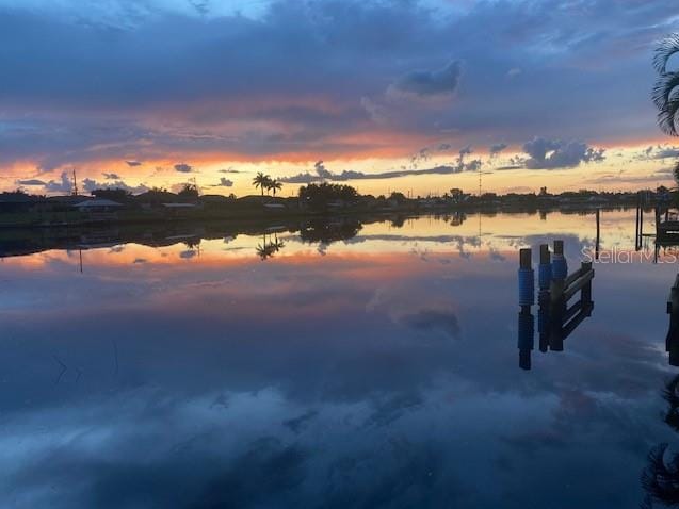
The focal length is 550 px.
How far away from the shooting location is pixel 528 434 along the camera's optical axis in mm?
8083

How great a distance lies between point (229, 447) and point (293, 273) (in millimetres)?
17789

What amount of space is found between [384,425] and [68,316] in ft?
42.5

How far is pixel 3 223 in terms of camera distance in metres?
75.0

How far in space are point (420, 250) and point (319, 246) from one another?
26.8 feet

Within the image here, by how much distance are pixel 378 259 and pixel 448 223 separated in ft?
156

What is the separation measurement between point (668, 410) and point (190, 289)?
1739 centimetres

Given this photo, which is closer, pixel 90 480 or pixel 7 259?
pixel 90 480

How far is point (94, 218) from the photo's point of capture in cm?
7960

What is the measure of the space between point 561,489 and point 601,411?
8.55ft

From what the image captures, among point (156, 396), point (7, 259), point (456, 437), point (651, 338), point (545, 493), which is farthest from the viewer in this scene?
point (7, 259)

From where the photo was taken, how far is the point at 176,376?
443 inches

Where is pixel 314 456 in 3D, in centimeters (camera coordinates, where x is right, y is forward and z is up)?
(-34, 763, -279)

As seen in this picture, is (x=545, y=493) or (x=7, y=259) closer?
(x=545, y=493)

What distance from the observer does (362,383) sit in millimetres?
10374

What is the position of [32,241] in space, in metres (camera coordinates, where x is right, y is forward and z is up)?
(-29.51, 53.09, 1.28)

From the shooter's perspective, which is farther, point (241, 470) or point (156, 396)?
point (156, 396)

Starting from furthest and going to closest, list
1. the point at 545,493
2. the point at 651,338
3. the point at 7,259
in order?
the point at 7,259 > the point at 651,338 > the point at 545,493

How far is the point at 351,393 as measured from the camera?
9.91m

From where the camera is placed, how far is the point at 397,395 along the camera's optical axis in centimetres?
973

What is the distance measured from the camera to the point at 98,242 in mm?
49177

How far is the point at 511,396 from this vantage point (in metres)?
9.52

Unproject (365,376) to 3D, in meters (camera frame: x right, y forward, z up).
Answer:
(0.50, 10.78, -2.38)
